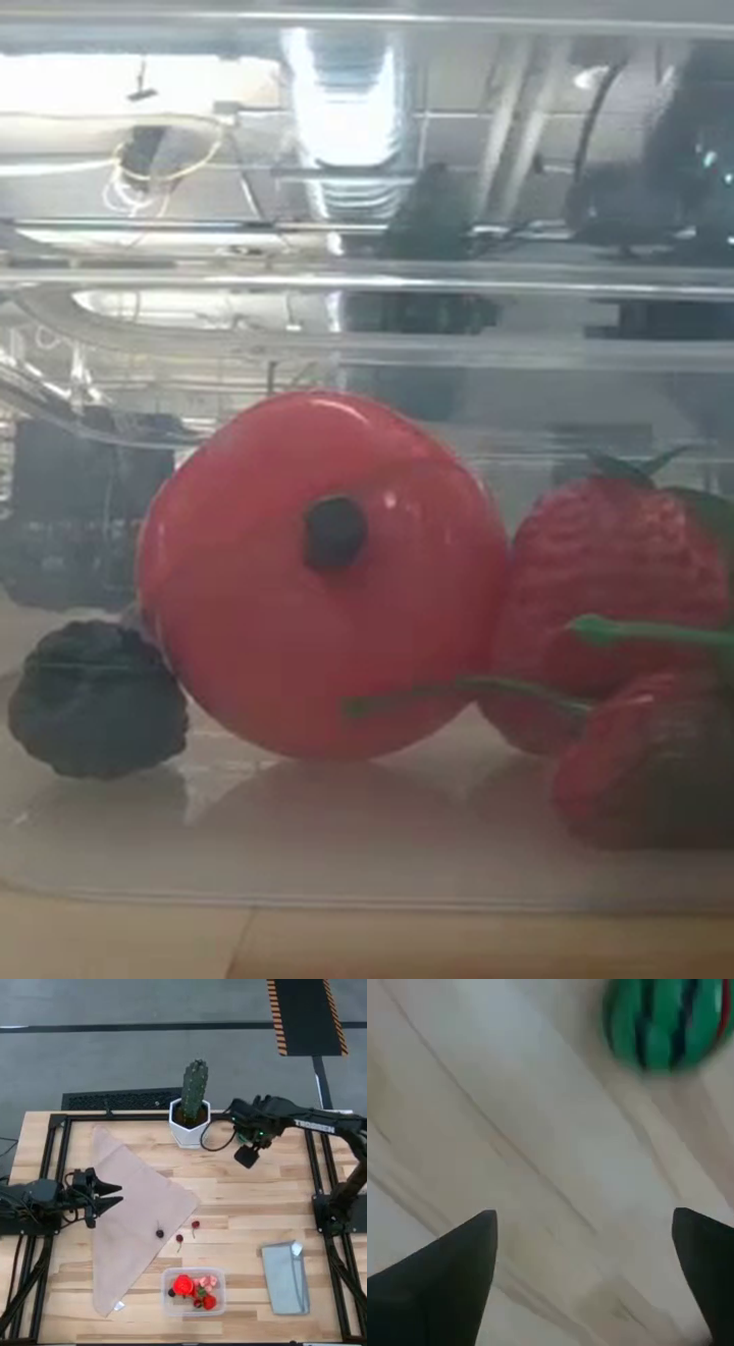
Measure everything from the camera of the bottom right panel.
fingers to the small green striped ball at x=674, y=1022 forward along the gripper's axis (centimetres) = 6.0
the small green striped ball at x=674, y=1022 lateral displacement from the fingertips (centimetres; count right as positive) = +4.1
